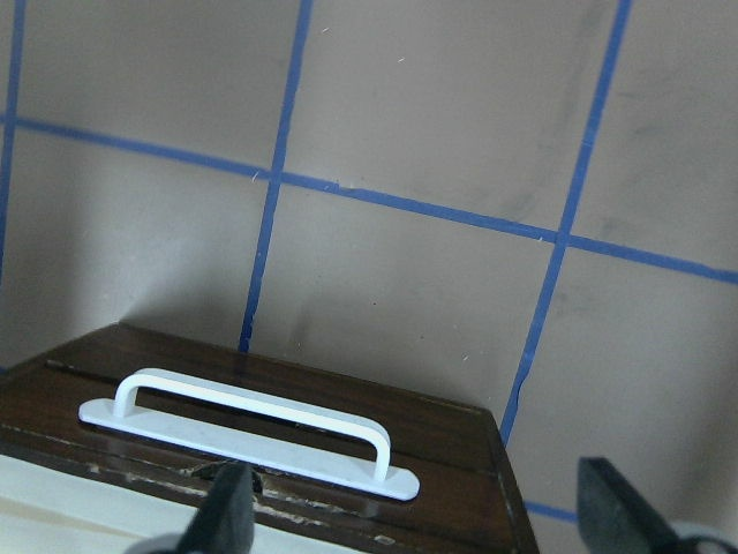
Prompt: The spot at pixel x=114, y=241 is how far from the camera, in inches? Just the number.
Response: 18.7

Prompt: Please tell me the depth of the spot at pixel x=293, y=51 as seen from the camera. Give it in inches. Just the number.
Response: 17.1

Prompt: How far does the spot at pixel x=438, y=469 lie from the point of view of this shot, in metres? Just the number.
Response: 0.352

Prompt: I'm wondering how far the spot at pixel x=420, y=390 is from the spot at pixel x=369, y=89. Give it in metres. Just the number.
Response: 0.259

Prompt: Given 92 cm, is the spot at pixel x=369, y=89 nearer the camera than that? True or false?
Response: True

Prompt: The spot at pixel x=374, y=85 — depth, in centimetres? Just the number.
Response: 43.4

